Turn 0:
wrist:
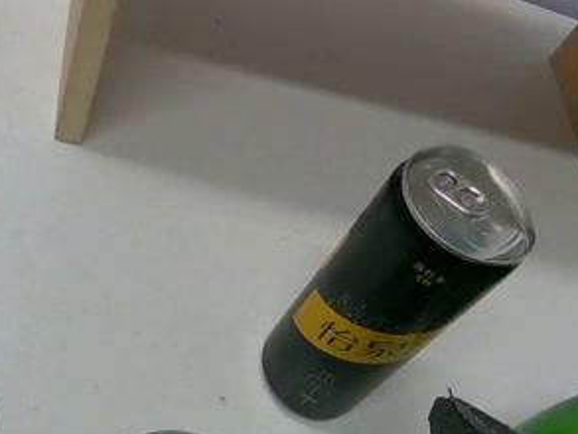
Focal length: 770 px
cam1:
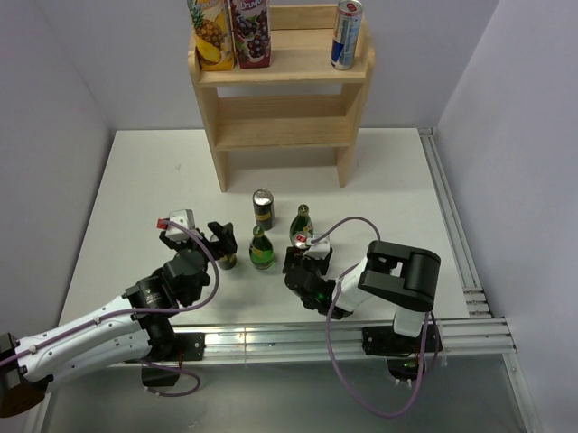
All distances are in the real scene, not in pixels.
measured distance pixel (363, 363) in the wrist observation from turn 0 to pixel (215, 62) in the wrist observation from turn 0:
0.250 m
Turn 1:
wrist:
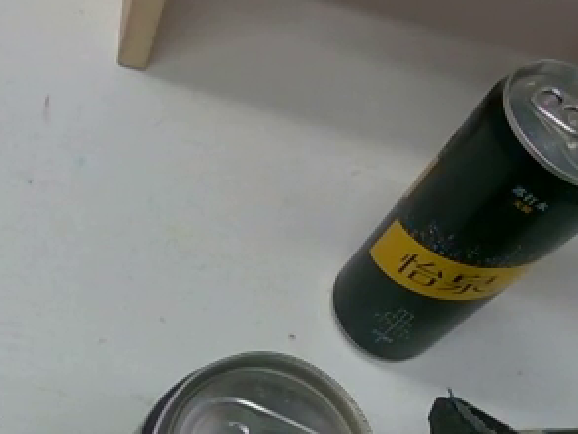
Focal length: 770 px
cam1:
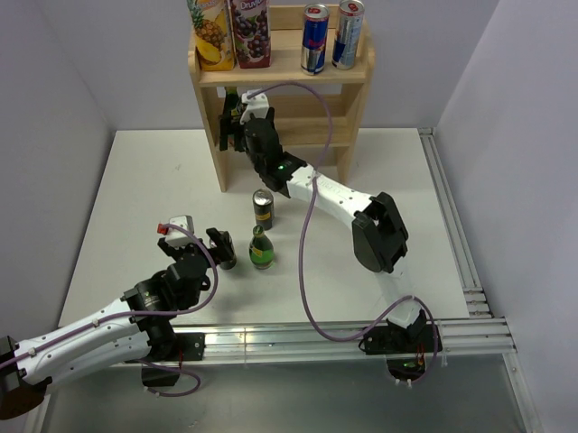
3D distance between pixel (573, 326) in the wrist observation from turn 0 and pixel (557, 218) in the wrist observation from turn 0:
0.089 m
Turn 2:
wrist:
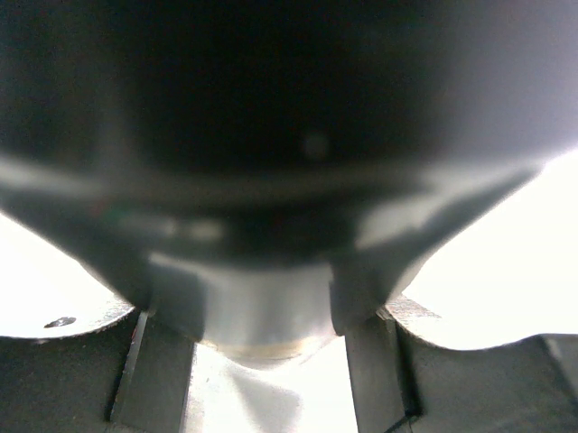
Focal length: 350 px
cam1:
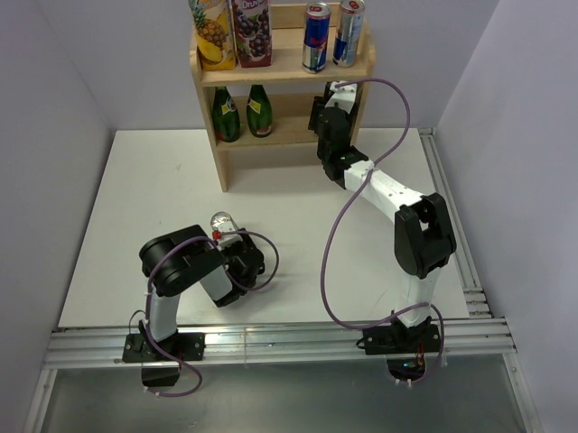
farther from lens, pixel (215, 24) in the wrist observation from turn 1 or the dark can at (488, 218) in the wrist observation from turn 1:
pixel (215, 24) in the wrist observation from turn 1
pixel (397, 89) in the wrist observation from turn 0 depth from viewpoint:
0.560 m
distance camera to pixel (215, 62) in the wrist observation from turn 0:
0.503 m
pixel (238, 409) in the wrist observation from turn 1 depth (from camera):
0.169 m
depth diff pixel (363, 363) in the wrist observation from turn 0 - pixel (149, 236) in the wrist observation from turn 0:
-0.075 m
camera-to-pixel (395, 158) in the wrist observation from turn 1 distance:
0.441 m
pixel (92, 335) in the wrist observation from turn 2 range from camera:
0.033 m
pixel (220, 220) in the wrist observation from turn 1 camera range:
0.376 m
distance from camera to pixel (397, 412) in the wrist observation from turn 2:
0.029 m
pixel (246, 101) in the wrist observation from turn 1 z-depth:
0.424 m
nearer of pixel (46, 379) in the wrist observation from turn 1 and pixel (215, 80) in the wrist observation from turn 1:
pixel (46, 379) in the wrist observation from turn 1
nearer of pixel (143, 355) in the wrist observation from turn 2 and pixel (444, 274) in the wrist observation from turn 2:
pixel (143, 355) in the wrist observation from turn 2
